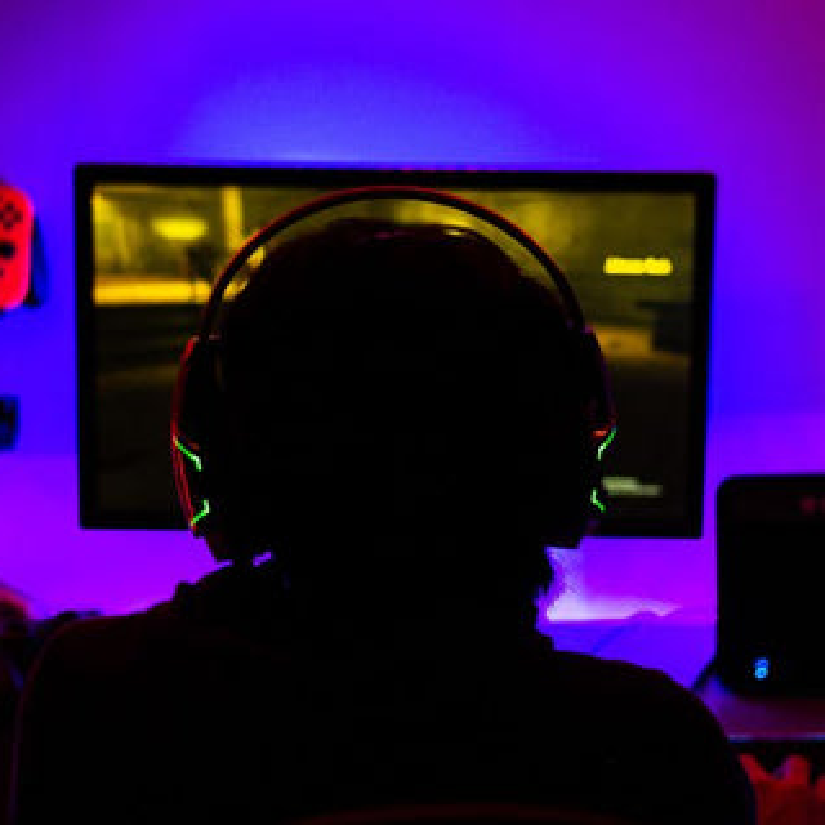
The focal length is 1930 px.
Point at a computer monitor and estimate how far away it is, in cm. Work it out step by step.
Position in the image: (560, 210)
Edge pixels: (81, 308), (705, 318)
Size in pixels = sqrt((705 - 81)**2 + (318 - 308)**2) = 624 px
Physical size ~ 49.6 cm
Depth = focal length * physical size / size in pixels = 1930 * 49.6 / 624 = 153.4 cm
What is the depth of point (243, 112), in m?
1.63
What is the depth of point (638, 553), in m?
1.72
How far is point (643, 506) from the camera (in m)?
1.57
